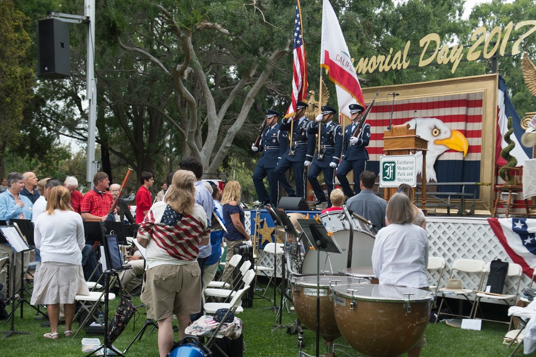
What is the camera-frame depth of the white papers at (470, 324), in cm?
757.4
